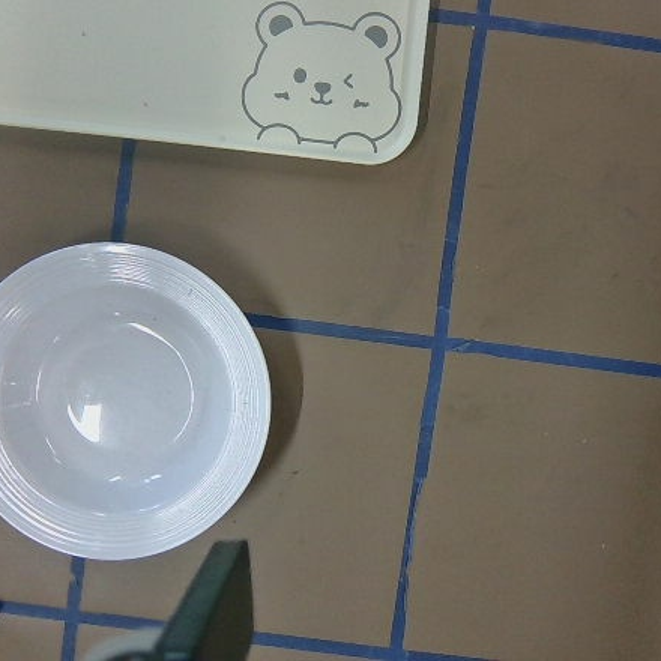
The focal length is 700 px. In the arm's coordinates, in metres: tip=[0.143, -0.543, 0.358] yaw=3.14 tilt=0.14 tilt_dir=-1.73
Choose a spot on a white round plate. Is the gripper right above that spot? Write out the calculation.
White round plate: at (111, 389)
Spot straight below the gripper: (416, 392)
Error right in the image ≈ -0.221 m
Error up in the image ≈ 0.008 m
Image right, in the arm's axes = (cos(yaw), sin(yaw)) = (cos(3.14), sin(3.14)) = (-1.000, 0.002)
Image up, in the arm's axes = (-sin(yaw), cos(yaw)) = (-0.002, -1.000)
Move = error right * image right + error up * image up = -0.221 * (-1.000, 0.002) + 0.008 * (-0.002, -1.000) = (0.221, -0.008) m
Goal = tip + move = (0.143, -0.543) + (0.221, -0.008) = (0.364, -0.551) m
Length of the move = sqrt(0.221^2 + (-0.008)^2) = 0.221 m
Lined up (within 0.02 m)? 0.221 >= 0.02, so no
